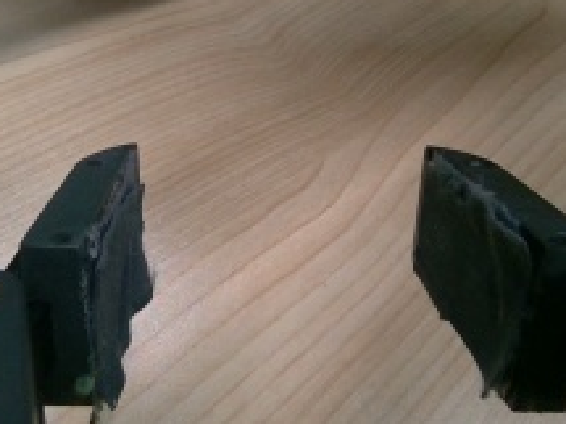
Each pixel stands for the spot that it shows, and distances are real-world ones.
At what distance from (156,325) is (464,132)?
0.448 feet

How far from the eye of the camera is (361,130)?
204 millimetres

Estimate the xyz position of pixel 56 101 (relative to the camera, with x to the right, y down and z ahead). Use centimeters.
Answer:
(-7.0, -3.4, 16.8)

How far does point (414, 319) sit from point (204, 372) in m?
0.07

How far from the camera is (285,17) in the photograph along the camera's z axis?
21.6cm

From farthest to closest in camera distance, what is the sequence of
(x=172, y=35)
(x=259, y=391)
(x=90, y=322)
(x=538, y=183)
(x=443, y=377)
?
(x=538, y=183) → (x=172, y=35) → (x=443, y=377) → (x=259, y=391) → (x=90, y=322)

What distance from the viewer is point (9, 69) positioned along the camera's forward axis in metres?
0.17

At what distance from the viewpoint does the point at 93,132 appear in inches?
6.62

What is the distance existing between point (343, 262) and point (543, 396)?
0.333 ft

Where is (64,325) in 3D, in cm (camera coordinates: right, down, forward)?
(-2.8, 1.4, 7.1)

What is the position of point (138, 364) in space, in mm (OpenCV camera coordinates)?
(-37, 39, 145)

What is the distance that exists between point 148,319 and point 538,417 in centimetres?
11.8

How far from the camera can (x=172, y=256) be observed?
0.527 feet

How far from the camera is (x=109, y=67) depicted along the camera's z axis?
0.18 meters

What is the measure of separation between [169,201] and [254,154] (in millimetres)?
33

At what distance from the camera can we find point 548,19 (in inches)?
10.68

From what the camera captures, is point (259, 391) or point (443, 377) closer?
point (259, 391)

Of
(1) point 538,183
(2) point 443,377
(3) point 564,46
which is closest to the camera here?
(2) point 443,377

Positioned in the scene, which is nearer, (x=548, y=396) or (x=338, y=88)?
(x=548, y=396)

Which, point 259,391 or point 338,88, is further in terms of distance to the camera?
point 338,88

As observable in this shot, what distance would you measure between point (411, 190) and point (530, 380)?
0.414ft

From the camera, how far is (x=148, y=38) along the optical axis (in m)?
0.19

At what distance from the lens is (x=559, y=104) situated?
9.72 inches
